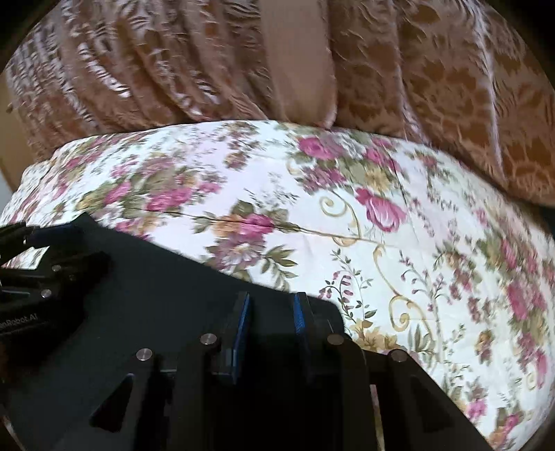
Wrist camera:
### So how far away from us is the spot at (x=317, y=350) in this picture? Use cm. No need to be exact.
7 cm.

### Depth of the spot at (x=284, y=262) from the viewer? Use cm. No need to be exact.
18 cm.

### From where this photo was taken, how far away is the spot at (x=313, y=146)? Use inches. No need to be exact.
11 in.

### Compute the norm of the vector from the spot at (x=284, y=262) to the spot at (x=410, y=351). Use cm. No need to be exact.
13 cm.

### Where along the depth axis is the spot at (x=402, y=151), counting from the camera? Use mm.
307 mm.

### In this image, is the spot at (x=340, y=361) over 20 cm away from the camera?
No.

